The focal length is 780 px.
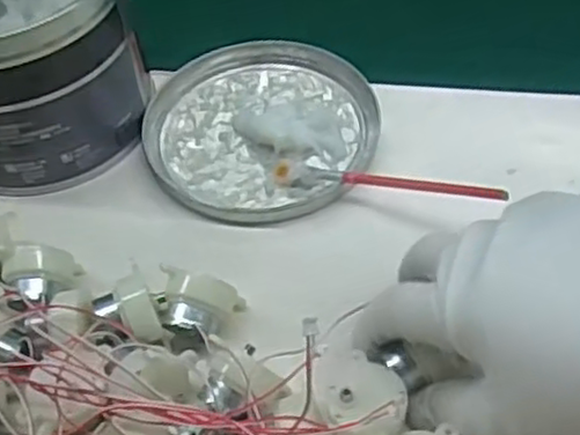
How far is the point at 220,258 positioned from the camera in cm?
39.5

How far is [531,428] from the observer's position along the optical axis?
0.280 m

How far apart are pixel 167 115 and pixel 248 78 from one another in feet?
0.182

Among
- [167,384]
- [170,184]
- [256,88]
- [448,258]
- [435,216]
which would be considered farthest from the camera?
[256,88]

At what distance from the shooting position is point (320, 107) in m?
0.453

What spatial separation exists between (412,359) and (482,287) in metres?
0.057

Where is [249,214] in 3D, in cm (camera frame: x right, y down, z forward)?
(-2.1, -0.1, 40.2)

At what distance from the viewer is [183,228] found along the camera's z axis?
1.338ft

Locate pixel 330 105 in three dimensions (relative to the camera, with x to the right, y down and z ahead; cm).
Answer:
(2.3, -6.4, 45.2)

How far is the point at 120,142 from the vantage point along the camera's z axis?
1.410 feet

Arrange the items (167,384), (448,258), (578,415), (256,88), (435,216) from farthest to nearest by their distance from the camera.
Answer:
(256,88)
(435,216)
(167,384)
(448,258)
(578,415)

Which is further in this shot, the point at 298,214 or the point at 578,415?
the point at 298,214

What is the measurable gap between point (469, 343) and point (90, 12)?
9.68 inches

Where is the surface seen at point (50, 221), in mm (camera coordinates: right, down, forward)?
(-124, 2, 405)

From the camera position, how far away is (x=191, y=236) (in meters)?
0.405

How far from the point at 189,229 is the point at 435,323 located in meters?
0.161

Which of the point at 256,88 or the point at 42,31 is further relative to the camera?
the point at 256,88

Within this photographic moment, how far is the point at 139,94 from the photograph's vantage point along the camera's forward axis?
43.0cm

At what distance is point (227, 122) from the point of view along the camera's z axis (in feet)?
1.479

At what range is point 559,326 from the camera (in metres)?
0.265

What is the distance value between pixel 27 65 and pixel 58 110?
1.16 inches

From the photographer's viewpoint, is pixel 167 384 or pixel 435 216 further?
pixel 435 216

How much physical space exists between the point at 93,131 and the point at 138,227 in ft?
0.196
